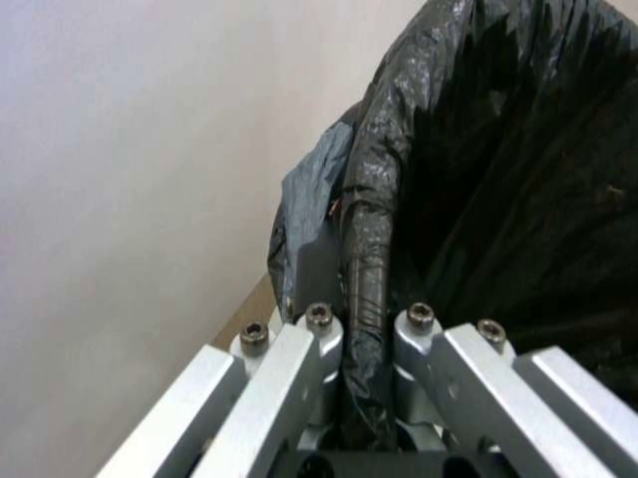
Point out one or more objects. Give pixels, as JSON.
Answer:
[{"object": "black bag", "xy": [465, 200]}]

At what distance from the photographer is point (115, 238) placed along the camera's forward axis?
0.32m

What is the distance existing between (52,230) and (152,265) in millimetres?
102

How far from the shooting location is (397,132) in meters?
0.12

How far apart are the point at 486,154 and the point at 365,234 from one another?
106 mm

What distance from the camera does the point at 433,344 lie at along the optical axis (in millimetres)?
87

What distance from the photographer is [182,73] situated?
0.32 m

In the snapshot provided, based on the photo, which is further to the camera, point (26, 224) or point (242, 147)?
point (242, 147)

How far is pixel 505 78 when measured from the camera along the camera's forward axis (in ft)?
0.50

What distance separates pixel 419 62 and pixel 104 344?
15.01 inches

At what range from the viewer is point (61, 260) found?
0.29m

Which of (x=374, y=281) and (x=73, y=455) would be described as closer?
(x=374, y=281)

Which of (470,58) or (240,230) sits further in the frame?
(240,230)

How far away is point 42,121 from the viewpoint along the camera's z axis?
24.3 centimetres

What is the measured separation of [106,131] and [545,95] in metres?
0.32

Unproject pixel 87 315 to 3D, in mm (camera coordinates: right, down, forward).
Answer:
(-232, 59, 326)

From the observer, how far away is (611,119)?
166 millimetres

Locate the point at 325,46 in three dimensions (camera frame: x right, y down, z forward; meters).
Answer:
(0.012, -0.204, 0.461)
